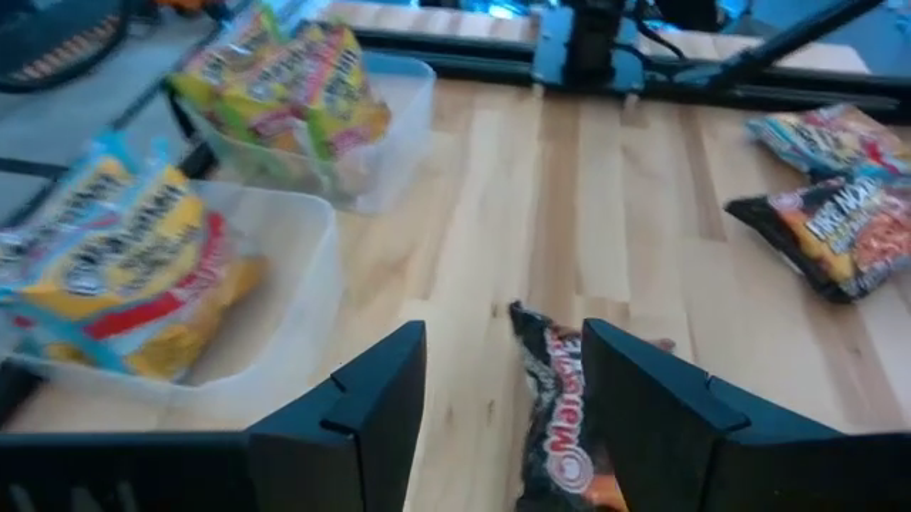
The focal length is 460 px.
Q: What lateral offset separates the packet located at (836, 222) from the gripper's fingertips?
A: Right 11.2 inches.
Q: 19 inches forward along the gripper axis — would that still leave it short of the packet located at (836, 222)?
A: No.
